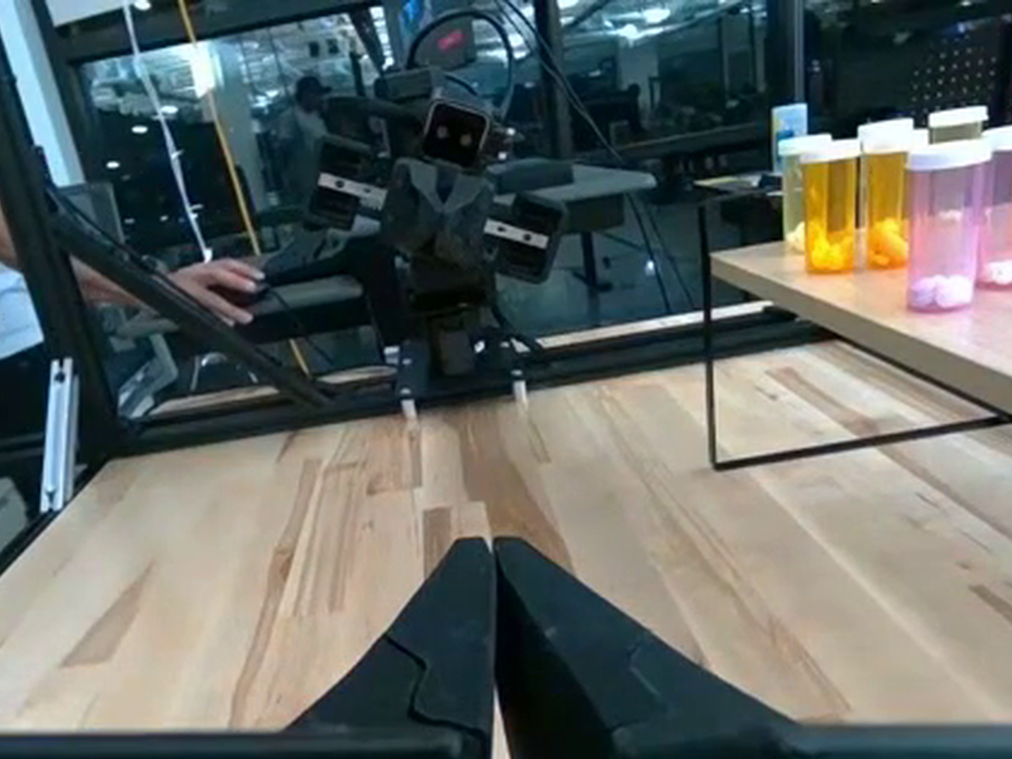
So how long's the pink bottle at (948,167) (cm)? Number only.
6.2
What depth would a depth sensor at the camera report for the pink bottle at (948,167) (cm)? Number only.
29.9
